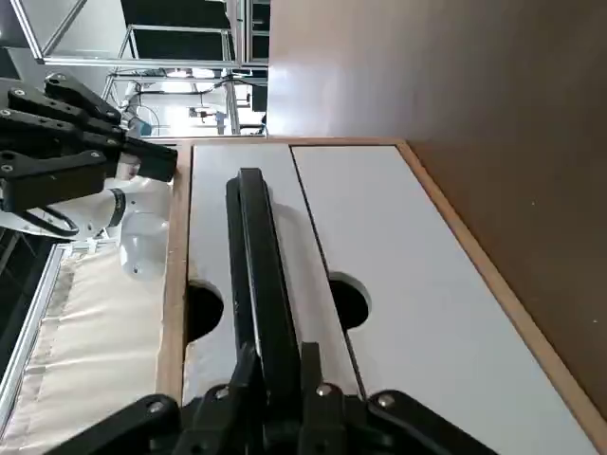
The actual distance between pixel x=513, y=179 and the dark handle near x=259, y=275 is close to 16.5 centimeters.
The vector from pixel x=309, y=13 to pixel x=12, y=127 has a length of 58.9 centimeters.
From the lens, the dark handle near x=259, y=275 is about 17.0 centimeters away.
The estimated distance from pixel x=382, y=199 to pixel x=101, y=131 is 20.5 centimeters.
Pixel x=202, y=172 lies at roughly 28.1 centimeters from the camera.
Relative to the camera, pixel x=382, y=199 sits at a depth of 27.4 centimeters.
